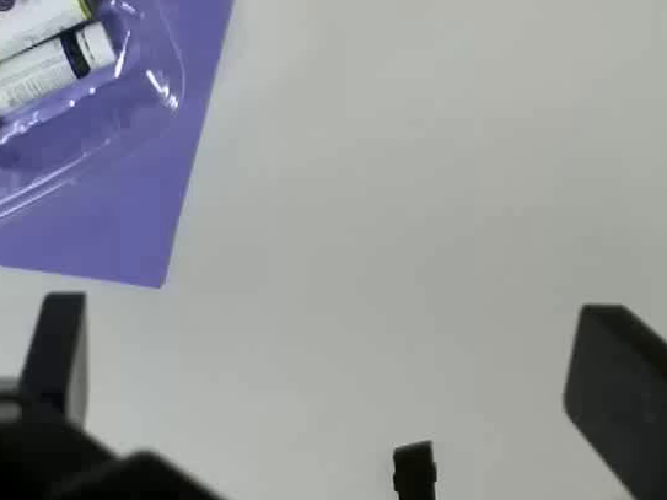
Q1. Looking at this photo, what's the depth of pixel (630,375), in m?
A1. 0.151 meters

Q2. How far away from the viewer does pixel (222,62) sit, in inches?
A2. 18.9 inches

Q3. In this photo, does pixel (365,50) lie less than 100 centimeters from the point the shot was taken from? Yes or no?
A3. yes

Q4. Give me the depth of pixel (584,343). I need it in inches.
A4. 6.6 inches

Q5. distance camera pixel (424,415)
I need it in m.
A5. 0.636 meters

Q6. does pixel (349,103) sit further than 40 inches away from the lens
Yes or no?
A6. no

